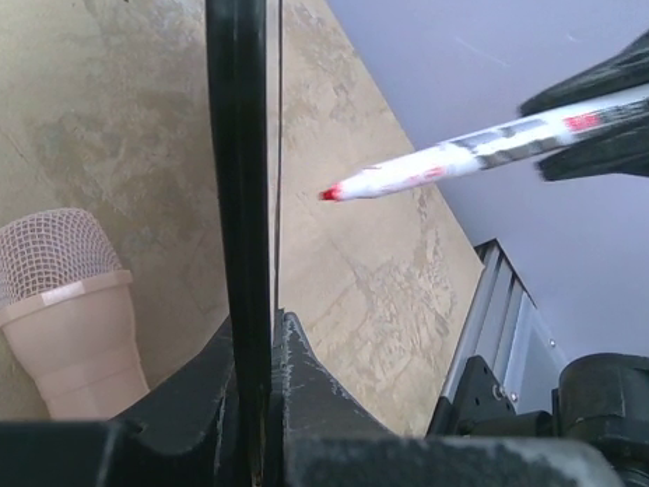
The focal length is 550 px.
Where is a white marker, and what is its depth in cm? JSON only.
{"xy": [543, 133], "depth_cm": 13.4}
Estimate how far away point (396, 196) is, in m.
0.500
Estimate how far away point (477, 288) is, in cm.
55.9
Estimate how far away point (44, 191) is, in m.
0.240
